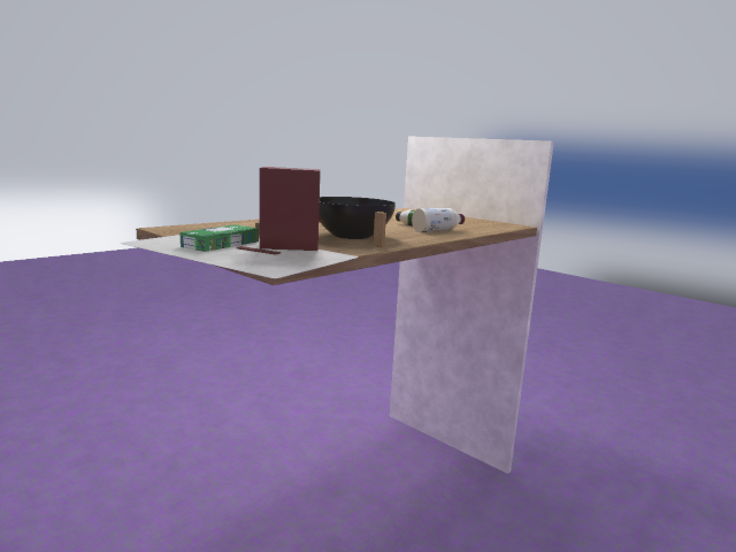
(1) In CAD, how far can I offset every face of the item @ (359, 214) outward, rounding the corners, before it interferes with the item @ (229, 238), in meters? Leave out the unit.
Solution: 0.159
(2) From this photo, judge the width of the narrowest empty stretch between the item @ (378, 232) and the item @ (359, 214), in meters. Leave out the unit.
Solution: 0.028
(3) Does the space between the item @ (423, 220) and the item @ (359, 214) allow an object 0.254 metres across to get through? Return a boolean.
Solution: False
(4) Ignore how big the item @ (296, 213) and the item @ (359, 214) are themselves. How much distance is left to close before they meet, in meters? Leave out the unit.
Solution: 0.060
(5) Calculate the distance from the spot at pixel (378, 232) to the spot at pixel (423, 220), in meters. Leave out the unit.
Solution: 0.279
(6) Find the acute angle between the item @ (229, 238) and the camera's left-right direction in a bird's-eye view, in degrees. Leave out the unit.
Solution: 60
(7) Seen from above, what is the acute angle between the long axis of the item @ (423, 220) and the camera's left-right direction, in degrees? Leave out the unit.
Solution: 31
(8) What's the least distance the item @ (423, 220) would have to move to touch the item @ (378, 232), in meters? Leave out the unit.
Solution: 0.261
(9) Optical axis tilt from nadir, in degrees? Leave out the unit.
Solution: 76
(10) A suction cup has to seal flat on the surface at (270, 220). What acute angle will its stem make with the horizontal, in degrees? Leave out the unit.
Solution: 0
